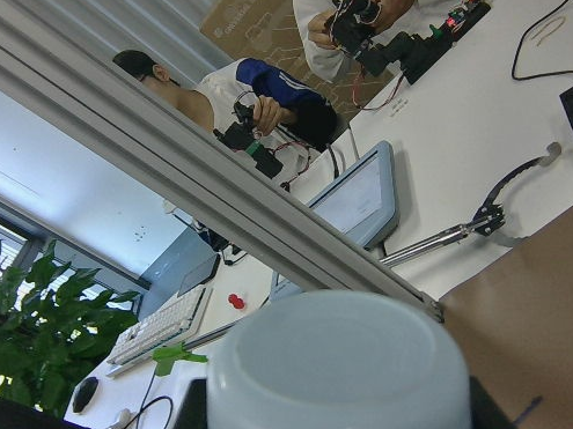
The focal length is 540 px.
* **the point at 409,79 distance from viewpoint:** 1055 mm.
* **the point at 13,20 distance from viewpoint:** 374 mm.
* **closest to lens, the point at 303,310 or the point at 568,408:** The point at 303,310.
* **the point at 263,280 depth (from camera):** 1071 mm.
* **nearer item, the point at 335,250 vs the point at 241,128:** The point at 335,250.
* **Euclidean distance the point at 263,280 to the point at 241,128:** 359 mm.
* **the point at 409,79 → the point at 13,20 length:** 818 mm.
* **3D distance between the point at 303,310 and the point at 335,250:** 354 mm.
